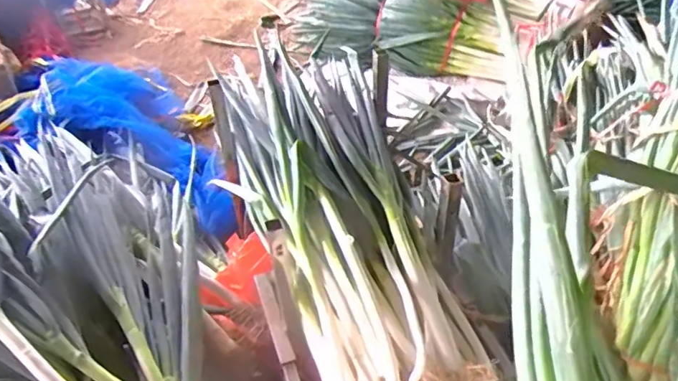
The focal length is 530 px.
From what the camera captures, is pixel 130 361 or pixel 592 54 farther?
pixel 592 54

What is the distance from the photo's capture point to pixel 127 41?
7.152ft

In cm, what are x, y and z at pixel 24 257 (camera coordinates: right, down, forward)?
(-54.7, 11.6, 90.7)

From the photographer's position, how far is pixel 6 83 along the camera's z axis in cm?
196.2

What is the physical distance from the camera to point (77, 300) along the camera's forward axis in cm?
82.0

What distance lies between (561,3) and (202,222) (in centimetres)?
139.2

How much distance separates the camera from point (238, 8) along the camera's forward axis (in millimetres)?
2420

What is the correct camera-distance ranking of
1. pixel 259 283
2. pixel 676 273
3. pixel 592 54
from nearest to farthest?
pixel 676 273, pixel 259 283, pixel 592 54

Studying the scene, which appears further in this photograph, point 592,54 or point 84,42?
point 84,42

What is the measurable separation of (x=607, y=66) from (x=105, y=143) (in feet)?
4.318

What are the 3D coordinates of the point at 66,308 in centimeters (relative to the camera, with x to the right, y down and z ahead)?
(-42.5, 18.4, 81.2)

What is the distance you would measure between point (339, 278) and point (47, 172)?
73.9 cm

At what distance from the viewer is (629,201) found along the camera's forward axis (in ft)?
2.620

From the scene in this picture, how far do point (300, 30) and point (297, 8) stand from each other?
217 millimetres

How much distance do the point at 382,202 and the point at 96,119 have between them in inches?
39.82

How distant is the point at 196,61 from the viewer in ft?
6.742

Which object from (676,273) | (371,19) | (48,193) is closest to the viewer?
(676,273)

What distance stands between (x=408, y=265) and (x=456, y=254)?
0.587 ft

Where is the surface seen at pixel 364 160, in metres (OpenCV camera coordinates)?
(0.045, -0.052, 0.921)

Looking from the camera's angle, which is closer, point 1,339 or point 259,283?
point 1,339

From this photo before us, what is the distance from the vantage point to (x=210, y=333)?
2.978 ft

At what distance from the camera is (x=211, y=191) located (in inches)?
49.28

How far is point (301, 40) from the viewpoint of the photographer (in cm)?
204.3
